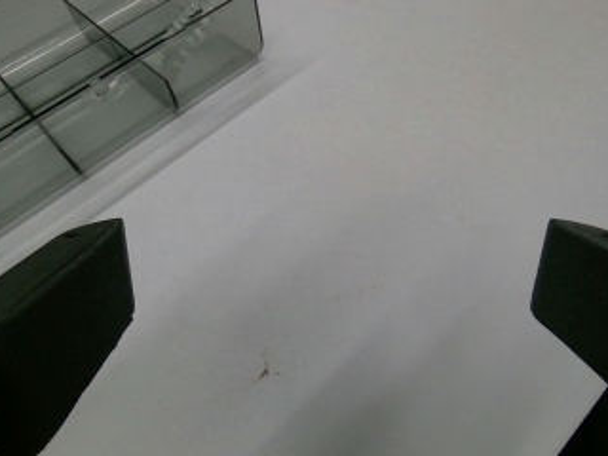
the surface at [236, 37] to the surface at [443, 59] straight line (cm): 11.4
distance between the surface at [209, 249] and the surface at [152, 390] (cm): 6.0
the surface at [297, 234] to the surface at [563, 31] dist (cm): 19.7
